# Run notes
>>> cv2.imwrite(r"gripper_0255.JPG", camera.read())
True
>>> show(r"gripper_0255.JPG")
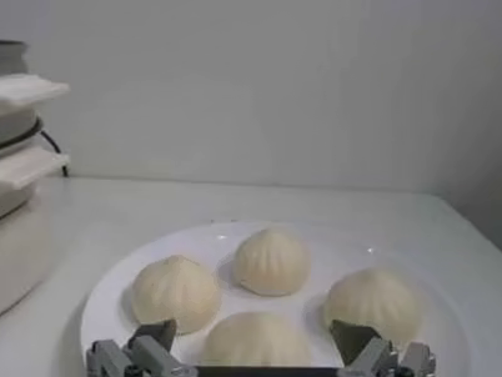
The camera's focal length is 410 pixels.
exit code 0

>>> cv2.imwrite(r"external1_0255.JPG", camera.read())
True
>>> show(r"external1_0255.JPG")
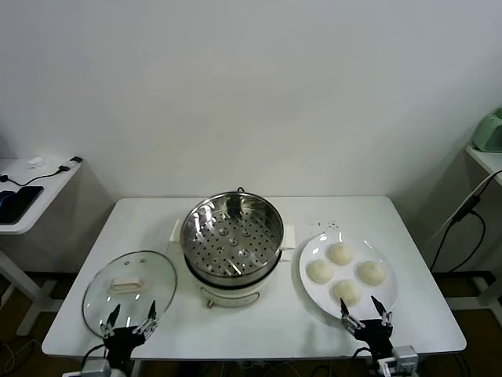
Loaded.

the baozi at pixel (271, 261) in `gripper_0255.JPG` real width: 7.7 centimetres
